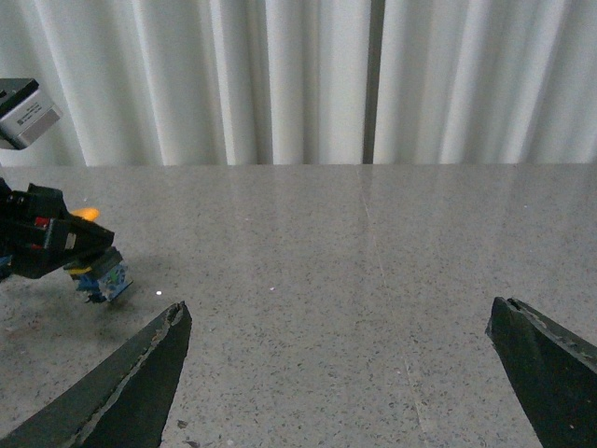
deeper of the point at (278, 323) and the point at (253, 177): the point at (253, 177)
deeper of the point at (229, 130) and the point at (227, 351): the point at (229, 130)
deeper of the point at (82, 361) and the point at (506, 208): the point at (506, 208)
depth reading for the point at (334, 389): 26.3 centimetres
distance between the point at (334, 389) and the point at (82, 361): 19.6 centimetres
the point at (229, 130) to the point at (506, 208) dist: 45.3 centimetres
